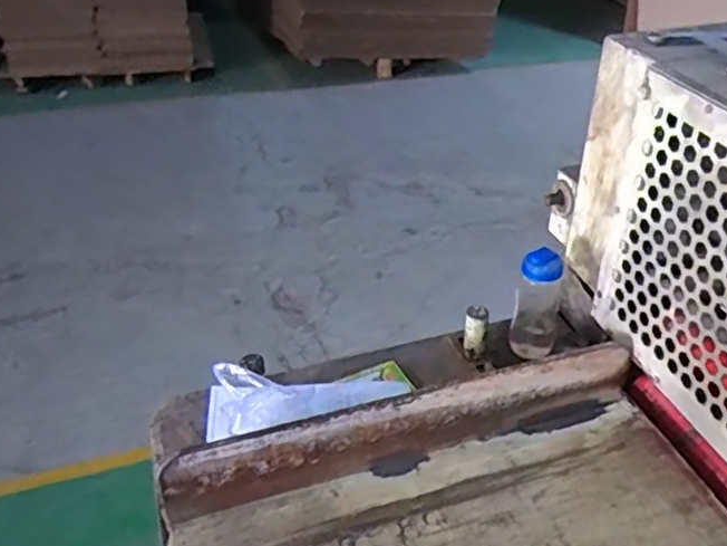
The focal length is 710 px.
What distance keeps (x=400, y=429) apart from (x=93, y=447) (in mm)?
1155

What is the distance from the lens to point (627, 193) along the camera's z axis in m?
0.960

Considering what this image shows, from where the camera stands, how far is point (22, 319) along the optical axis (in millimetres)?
2188

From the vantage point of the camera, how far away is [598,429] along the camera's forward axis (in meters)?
1.013

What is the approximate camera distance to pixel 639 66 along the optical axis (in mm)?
916

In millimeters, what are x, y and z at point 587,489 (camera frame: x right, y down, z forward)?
(297, 287, 934)

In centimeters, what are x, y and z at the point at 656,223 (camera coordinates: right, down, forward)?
(38.1, -6.4, 91.4)

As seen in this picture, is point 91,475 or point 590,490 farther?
point 91,475

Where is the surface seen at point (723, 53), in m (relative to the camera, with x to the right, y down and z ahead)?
(0.459, -0.280, 0.893)

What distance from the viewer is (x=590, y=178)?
107.3 cm

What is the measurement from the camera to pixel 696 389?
893 mm

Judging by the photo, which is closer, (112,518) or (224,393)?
(224,393)

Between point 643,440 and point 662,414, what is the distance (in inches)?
3.00

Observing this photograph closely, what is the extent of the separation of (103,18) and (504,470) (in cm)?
231.2

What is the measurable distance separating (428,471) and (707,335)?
399 millimetres

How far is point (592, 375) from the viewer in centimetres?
100.0

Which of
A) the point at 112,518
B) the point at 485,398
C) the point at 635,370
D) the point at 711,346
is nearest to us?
the point at 711,346

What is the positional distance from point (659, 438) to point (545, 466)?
17.5 cm

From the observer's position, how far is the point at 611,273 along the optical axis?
1.013 metres

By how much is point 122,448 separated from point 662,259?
1.404 meters

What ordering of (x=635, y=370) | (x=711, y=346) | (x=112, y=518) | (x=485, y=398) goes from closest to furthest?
(x=711, y=346), (x=485, y=398), (x=635, y=370), (x=112, y=518)

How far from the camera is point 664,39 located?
3.063 ft

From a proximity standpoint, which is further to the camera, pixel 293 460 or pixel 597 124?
pixel 597 124
